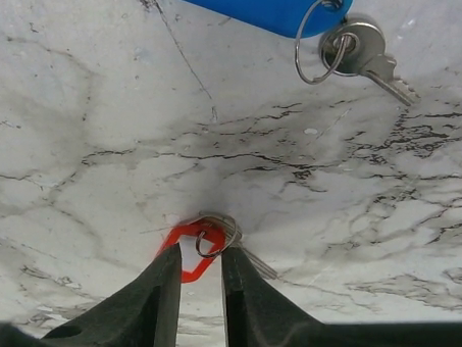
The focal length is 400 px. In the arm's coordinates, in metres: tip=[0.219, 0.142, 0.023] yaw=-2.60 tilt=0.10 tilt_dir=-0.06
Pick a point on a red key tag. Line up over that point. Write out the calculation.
Red key tag: pixel (194, 230)
Spot straight below the gripper: (203, 235)
Gap right in the picture ≈ -0.003 m
Gap up in the picture ≈ 0.003 m
Picture right, in the arm's axes = (cos(yaw), sin(yaw)) = (cos(-2.60), sin(-2.60)) = (-0.857, -0.516)
Picture up, in the arm's axes = (-sin(yaw), cos(yaw)) = (0.516, -0.857)
Move = gap right × picture right + gap up × picture up = -0.003 × (-0.857, -0.516) + 0.003 × (0.516, -0.857) = (0.004, -0.001) m
Target = tip + move = (0.219, 0.142) + (0.004, -0.001) = (0.223, 0.141) m
Distance to move = √(0.004² + (-0.001)²) = 0.004 m
Lined up to begin with (within 0.02 m)? 0.004 < 0.02, so yes
